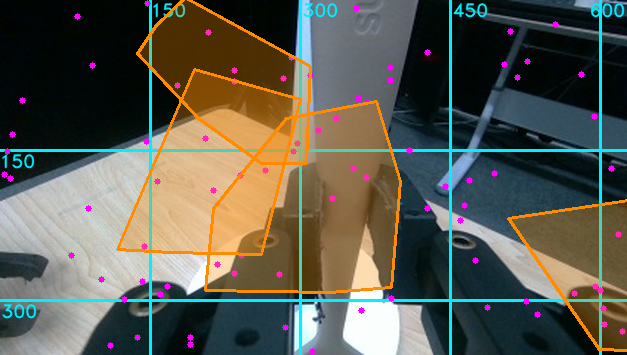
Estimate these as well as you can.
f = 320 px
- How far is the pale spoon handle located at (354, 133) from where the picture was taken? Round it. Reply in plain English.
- Roughly 8 cm.
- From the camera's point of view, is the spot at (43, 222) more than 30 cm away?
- Yes.
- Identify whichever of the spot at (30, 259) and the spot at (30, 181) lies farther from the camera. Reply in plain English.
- That's the spot at (30, 181).
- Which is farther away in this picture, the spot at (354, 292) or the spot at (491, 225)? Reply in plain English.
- The spot at (491, 225).
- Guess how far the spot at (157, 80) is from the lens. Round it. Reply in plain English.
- 146 cm, roughly.
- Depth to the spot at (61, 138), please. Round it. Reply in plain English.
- Roughly 127 cm from the viewpoint.
